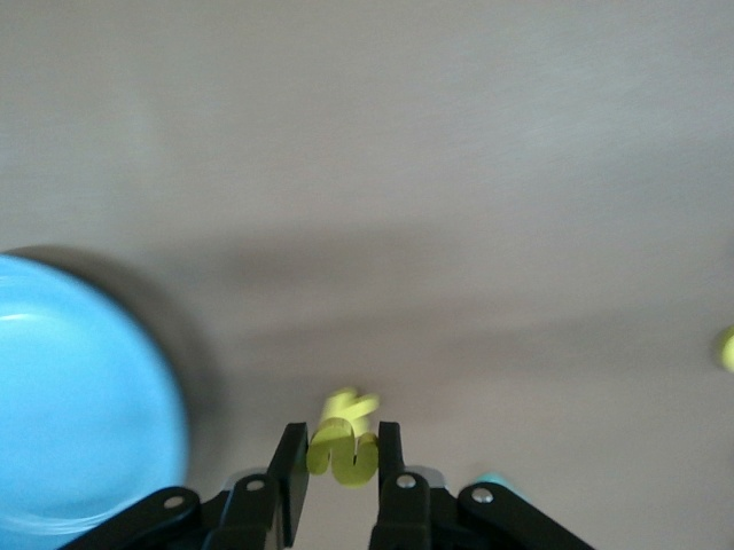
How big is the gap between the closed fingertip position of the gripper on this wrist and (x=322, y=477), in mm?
117

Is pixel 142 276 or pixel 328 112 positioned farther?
pixel 142 276

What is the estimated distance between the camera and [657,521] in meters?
0.262

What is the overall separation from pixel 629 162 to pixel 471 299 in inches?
4.07

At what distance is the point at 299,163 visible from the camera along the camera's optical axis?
22.8 cm

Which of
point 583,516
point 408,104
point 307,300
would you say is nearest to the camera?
point 408,104

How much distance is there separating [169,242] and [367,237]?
10.8cm

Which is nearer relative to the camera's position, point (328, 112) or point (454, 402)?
point (328, 112)

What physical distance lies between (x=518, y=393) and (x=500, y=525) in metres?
0.161

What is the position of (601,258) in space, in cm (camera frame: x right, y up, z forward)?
(12.0, 1.1, 23.0)

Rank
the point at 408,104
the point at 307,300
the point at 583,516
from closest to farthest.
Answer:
the point at 408,104 → the point at 307,300 → the point at 583,516

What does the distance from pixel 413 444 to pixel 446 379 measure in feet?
0.147

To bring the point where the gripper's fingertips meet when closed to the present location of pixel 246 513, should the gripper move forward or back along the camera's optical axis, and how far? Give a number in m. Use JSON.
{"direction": "back", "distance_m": 0.061}

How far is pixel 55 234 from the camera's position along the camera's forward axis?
242 mm

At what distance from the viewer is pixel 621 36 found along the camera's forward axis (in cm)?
20.7

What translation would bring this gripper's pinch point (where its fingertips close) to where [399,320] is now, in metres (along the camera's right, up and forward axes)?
(0.026, 0.040, 0.079)

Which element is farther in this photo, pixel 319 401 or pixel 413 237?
pixel 319 401

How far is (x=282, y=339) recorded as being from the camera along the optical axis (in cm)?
24.9

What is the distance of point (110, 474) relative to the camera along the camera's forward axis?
0.876 ft

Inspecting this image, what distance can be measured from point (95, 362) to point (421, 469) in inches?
7.76

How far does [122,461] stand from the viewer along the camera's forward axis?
264 millimetres

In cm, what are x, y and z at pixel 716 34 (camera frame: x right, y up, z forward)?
(16.0, 11.4, 20.5)

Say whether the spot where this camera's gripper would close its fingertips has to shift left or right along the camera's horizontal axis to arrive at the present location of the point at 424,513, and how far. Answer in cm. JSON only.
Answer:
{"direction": "right", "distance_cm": 2.3}

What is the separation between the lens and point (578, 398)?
0.812 feet

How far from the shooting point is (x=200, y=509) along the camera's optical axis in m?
0.112

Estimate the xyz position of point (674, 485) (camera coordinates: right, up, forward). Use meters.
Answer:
(0.177, -0.119, 0.256)

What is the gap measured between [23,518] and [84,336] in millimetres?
132
